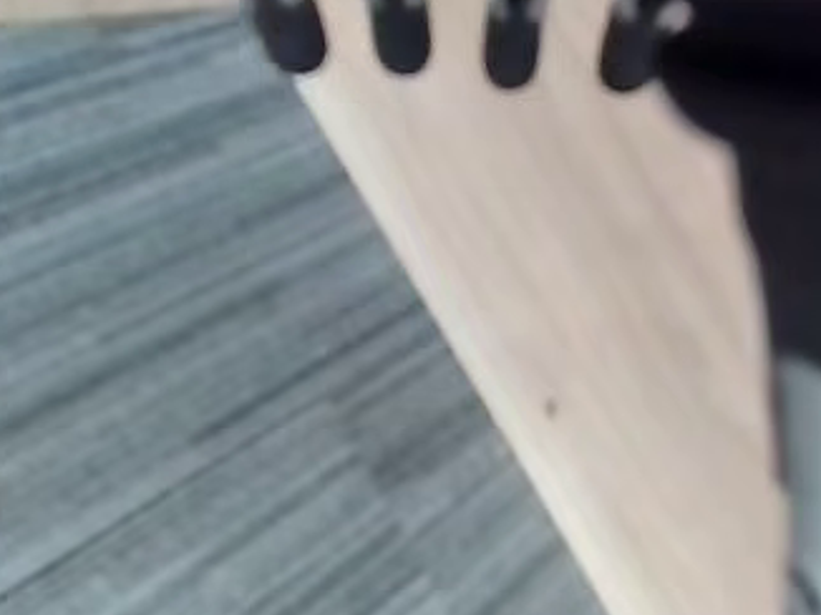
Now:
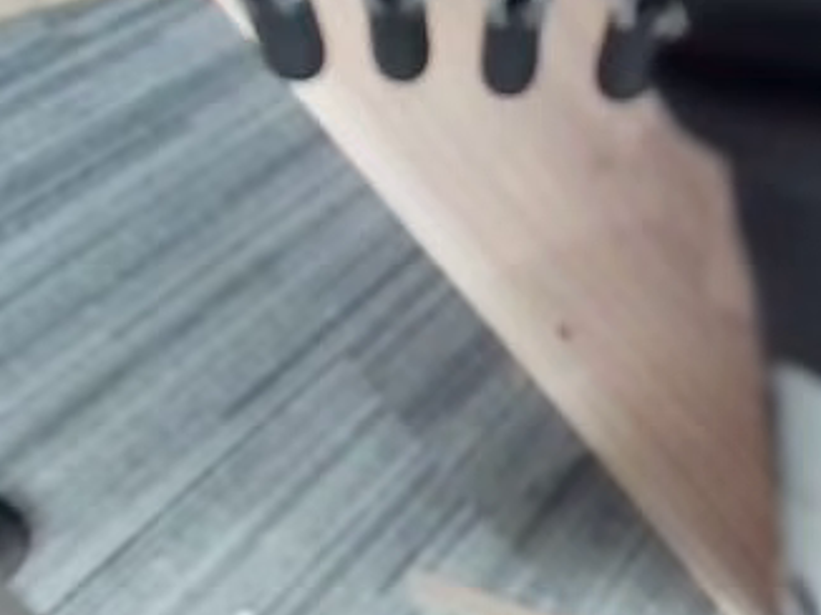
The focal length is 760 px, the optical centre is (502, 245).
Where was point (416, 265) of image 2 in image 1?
[414, 319]
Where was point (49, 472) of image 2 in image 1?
[7, 466]
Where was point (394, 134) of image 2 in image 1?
[412, 185]
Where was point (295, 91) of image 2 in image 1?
[326, 130]
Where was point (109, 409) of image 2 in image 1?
[81, 413]
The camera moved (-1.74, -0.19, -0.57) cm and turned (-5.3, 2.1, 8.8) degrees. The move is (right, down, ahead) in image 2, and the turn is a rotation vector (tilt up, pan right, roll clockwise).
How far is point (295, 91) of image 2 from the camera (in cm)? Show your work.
In image 1: (326, 130)
Lens distortion: small
With the camera's turn undone = (326, 130) rotated by (5.3, -2.1, -8.8) degrees = (272, 87)
Parallax in x = 272 - 295 = -23 px
Pixels from centre = 272 - 502 = -230 px
Depth = (focal length * move right - pixels from centre * move ahead) / parallax = (760 * (-1.74) - (-230) * (-0.57)) / (-23) = (-1322.4 - 131.1) / (-23) = -1453.5 / (-23) = 63.2 cm
